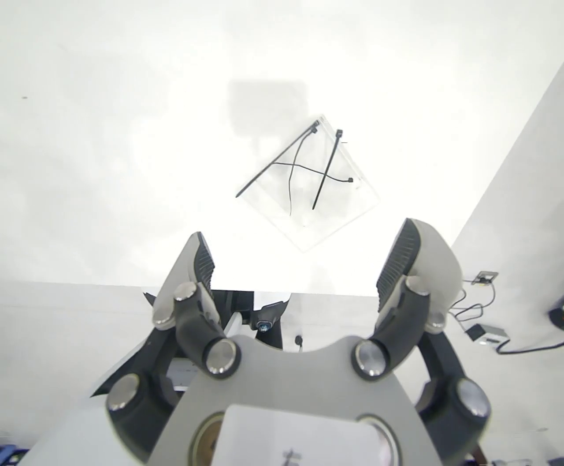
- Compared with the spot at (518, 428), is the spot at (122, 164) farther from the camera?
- no
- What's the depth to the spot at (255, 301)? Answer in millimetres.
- 770 mm
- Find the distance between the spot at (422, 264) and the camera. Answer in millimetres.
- 80 mm
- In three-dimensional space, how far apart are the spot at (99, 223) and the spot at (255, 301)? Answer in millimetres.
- 632 mm
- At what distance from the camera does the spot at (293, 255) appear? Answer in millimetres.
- 261 mm
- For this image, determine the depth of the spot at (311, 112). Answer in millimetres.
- 174 mm
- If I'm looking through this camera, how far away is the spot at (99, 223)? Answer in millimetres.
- 229 mm
